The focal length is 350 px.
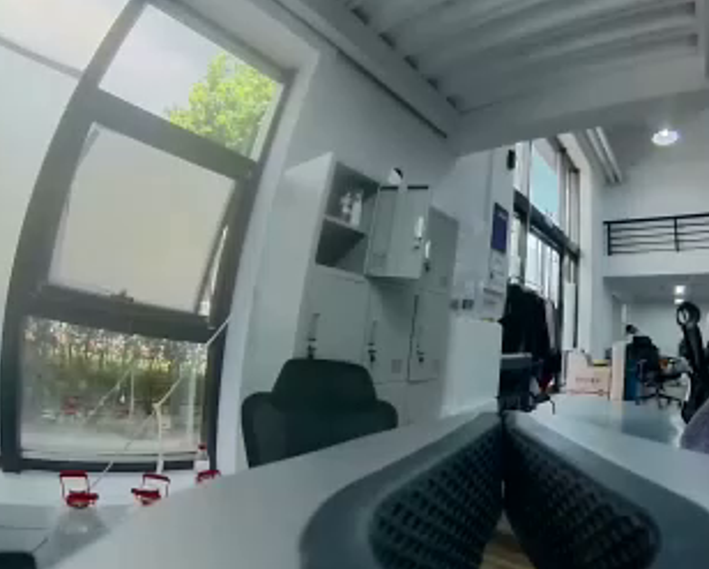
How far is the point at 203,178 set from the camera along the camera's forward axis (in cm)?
195.2

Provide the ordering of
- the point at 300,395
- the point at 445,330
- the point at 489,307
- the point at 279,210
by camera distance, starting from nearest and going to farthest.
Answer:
the point at 300,395, the point at 279,210, the point at 445,330, the point at 489,307

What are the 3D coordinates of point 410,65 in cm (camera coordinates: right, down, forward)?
(30.2, -156.5, 224.2)

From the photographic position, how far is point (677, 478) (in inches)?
1.80

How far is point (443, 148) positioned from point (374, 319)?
1.784m

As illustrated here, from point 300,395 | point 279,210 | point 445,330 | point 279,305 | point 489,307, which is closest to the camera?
point 300,395

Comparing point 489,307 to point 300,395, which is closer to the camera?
point 300,395

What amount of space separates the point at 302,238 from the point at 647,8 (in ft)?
7.138

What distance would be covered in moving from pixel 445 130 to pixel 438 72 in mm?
484

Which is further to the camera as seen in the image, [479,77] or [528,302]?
[528,302]

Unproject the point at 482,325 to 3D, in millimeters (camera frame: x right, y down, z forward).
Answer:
(795, 282, 2145)

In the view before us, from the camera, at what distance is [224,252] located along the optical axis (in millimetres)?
1964

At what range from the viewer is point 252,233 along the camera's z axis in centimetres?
192.7

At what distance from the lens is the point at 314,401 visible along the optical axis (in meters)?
1.295

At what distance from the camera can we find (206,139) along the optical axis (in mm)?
1847

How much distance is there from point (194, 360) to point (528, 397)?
258.3 cm

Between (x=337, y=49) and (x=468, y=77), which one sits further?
(x=468, y=77)

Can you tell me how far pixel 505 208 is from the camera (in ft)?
11.186

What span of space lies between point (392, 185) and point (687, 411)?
2408 mm

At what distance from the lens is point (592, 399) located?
438.4cm

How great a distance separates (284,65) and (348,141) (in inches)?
25.97

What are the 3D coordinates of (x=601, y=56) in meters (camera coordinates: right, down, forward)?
(1.464, -1.497, 1.549)

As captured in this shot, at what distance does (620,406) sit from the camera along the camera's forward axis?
3.846 meters
